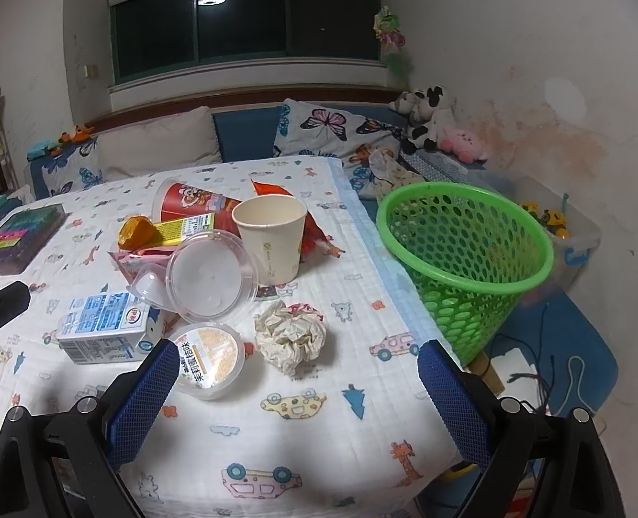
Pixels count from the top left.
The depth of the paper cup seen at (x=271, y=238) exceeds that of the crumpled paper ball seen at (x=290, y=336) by 6.9 cm.
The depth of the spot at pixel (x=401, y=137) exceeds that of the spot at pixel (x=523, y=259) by 95.9 cm.
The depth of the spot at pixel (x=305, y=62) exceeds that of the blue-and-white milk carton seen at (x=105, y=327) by 153.1 cm.
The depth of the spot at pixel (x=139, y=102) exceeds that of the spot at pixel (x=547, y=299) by 92.2 cm.
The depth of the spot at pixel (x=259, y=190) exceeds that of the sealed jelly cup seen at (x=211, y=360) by 16.5 cm.
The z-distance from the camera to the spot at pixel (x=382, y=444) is 18.5 cm.
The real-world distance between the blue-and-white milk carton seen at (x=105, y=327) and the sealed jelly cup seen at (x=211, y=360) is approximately 10.8 cm.
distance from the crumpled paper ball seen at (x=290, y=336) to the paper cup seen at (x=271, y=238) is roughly 10.6 cm
